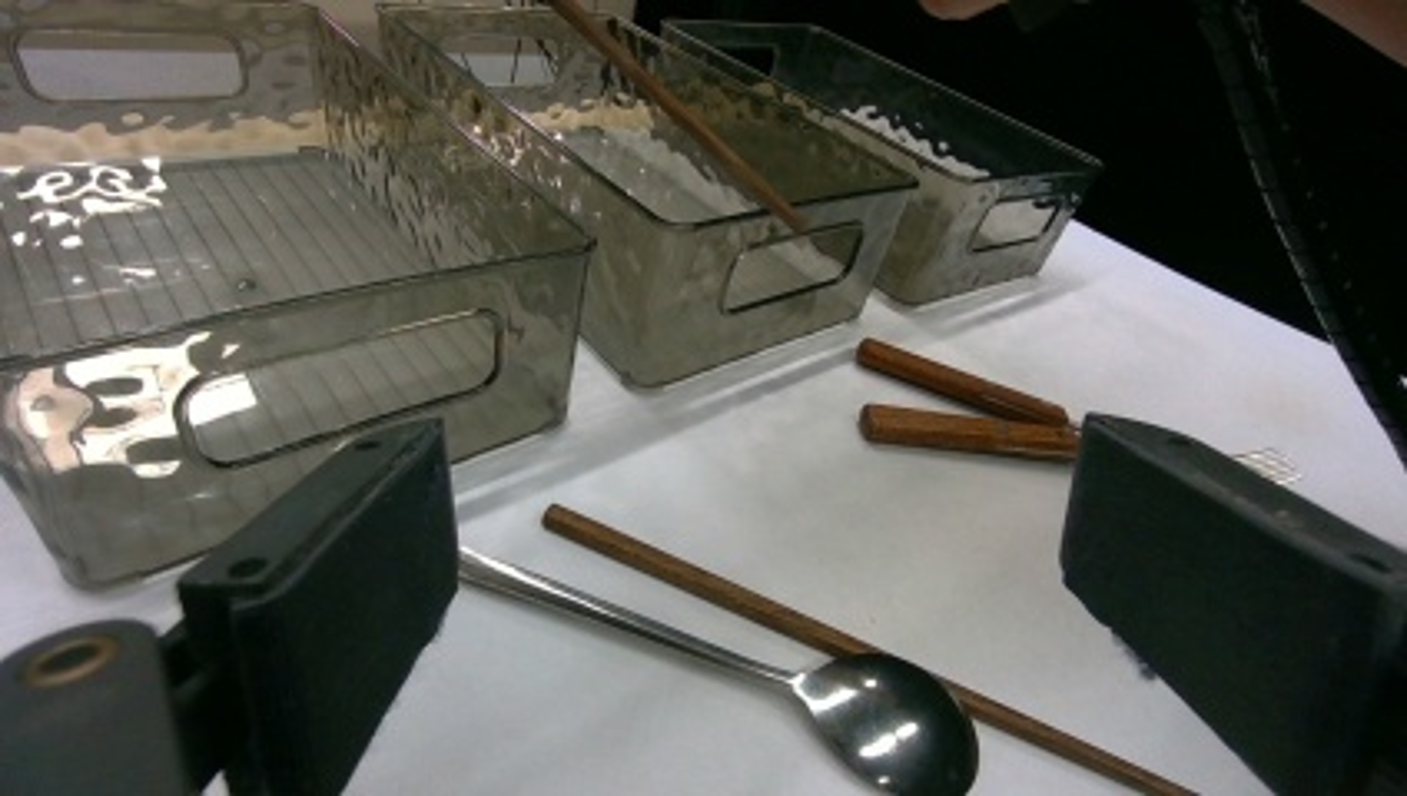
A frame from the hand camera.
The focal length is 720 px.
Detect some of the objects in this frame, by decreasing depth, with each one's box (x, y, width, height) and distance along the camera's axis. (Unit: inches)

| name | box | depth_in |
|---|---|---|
| clear gray plastic bin | [660, 20, 442, 285] | 14.6 |
| brown wooden chopstick | [856, 338, 216, 87] | 13.2 |
| clear gray plastic bin | [0, 0, 594, 587] | 12.2 |
| clear gray plastic bin | [378, 3, 538, 385] | 10.4 |
| metal spoon | [458, 547, 521, 249] | 7.8 |

